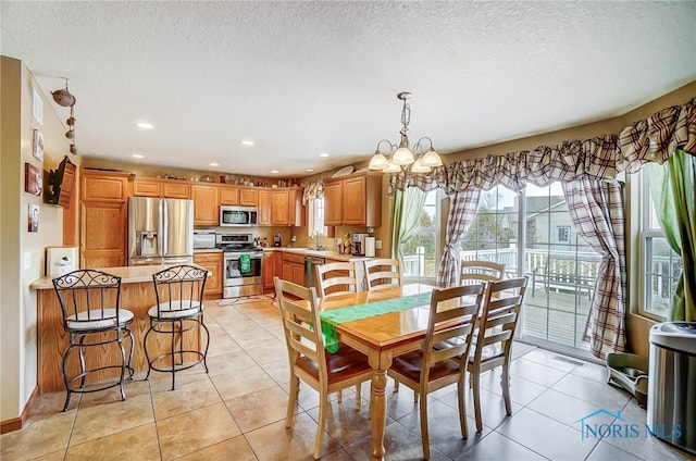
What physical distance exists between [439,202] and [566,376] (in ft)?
8.08

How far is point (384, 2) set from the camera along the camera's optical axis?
1546 millimetres

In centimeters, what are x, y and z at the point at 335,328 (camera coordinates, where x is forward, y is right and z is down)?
(203, -8, 62)

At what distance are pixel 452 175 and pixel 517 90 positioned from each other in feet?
5.85

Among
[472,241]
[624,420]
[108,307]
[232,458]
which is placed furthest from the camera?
[472,241]

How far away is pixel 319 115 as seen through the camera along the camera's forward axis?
3129 mm

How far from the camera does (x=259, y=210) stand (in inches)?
260

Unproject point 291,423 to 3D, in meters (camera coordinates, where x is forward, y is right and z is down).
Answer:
(2.19, -0.38, 1.31)

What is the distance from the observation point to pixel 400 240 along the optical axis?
15.4ft

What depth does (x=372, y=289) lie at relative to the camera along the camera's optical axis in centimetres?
311

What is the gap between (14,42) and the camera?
75.5 inches

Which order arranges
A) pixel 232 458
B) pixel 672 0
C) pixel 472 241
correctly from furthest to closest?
pixel 472 241, pixel 232 458, pixel 672 0

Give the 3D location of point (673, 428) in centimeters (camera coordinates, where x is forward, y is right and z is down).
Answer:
(207, 210, 128)

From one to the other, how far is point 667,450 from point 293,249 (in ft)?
17.8

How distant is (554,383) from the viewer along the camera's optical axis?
2854 millimetres

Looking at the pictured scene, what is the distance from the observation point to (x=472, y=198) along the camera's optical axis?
4.08m

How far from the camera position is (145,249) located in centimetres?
511

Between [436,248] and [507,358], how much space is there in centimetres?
233

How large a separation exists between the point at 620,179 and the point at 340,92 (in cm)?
273

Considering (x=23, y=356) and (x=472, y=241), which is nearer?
(x=23, y=356)

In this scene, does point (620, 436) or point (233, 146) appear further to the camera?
point (233, 146)

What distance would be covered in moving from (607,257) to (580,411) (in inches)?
59.1

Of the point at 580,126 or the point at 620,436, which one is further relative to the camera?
the point at 580,126
